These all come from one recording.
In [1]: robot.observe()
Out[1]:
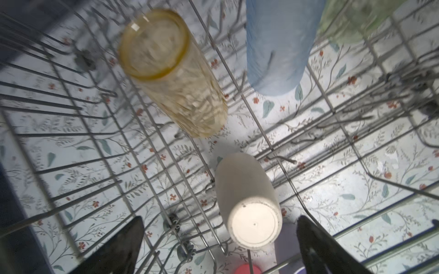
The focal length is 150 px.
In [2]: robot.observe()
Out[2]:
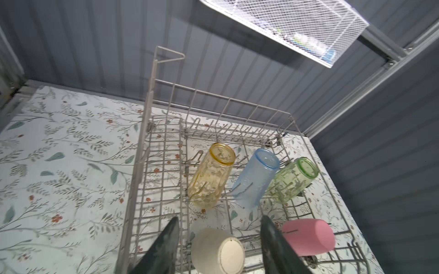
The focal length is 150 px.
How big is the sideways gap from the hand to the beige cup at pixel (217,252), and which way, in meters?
Left 0.003m.
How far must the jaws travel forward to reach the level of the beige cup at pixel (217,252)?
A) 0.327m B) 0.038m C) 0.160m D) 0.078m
D) 0.078m
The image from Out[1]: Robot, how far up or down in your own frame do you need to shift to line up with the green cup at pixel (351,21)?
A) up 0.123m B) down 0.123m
A) up 0.123m
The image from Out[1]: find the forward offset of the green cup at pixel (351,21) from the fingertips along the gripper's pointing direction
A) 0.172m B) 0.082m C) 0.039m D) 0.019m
A) 0.172m
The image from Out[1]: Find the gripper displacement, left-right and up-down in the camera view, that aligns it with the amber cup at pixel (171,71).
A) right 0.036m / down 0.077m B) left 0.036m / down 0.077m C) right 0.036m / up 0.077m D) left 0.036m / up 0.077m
D) left 0.036m / up 0.077m
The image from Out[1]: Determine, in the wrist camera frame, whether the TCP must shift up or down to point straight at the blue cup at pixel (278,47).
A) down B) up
B) up
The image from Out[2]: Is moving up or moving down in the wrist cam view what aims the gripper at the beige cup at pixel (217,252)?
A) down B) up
A) down
